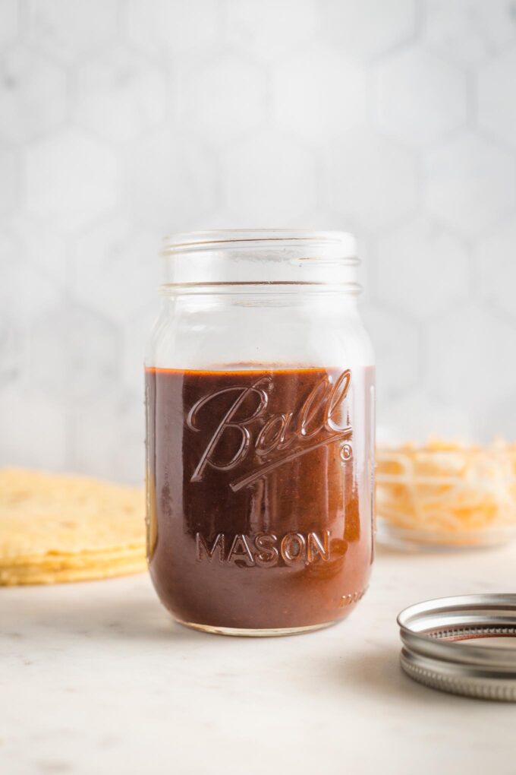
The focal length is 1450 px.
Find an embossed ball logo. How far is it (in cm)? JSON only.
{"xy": [272, 428], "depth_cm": 47.9}
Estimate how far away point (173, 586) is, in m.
0.495
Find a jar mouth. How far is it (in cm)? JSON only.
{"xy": [259, 258], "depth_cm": 49.0}
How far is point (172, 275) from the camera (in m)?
0.509
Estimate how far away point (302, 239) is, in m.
0.489
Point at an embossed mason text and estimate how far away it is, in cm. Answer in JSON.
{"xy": [265, 548], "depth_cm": 47.9}
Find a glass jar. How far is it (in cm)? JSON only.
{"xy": [260, 431], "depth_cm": 47.9}
